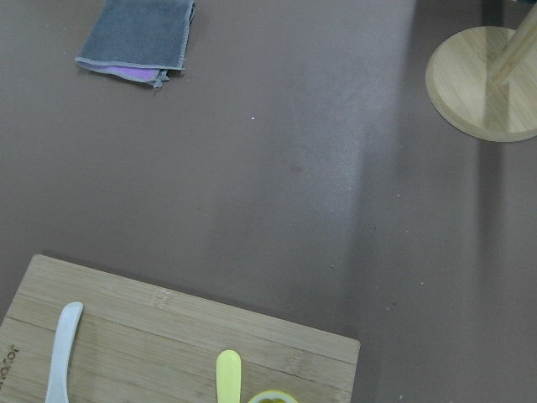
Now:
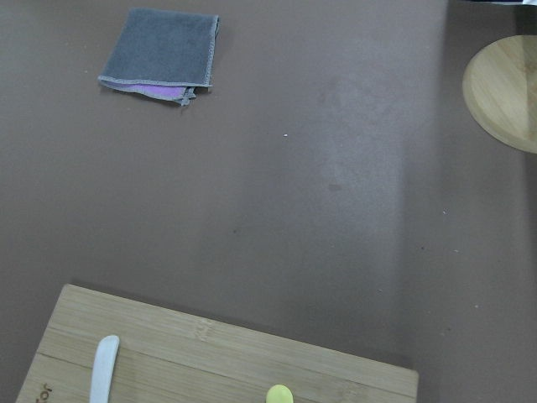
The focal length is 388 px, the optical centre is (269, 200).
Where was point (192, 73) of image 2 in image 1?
[166, 56]
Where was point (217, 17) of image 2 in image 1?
[193, 2]
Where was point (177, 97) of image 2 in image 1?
[150, 80]
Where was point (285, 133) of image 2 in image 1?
[252, 117]
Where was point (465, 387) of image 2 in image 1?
[405, 358]
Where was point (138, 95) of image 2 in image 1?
[112, 76]
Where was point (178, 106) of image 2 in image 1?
[151, 88]
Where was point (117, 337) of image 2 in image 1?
[80, 304]
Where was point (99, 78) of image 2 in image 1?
[76, 59]
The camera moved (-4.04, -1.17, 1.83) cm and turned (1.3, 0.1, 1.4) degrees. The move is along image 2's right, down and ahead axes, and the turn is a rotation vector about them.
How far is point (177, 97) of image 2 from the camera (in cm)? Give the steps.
Same point in image 1: (150, 80)
Lens distortion: small
Without the rotation = (150, 80) rotated by (-1.3, -0.1, -1.4) degrees = (147, 92)
Disparity in x = 147 - 177 = -30 px
Pixels from centre = 147 - 269 = -122 px
Depth = (focal length × move right - pixels from centre × move ahead) / disparity = (388 × (-4.04) - (-122) × 1.83) / (-30) = (-1567.52 - (-223.26)) / (-30) = -1344.26 / (-30) = 44.8 cm
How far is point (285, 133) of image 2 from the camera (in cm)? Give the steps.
Same point in image 1: (252, 117)
Lens distortion: small
Without the rotation = (252, 117) rotated by (-1.3, -0.1, -1.4) degrees = (249, 127)
Disparity in x = 249 - 285 = -36 px
Pixels from centre = 249 - 269 = -20 px
Depth = (focal length × move right - pixels from centre × move ahead) / disparity = (388 × (-4.04) - (-20) × 1.83) / (-36) = (-1567.52 - (-36.6)) / (-36) = -1530.92 / (-36) = 42.5 cm
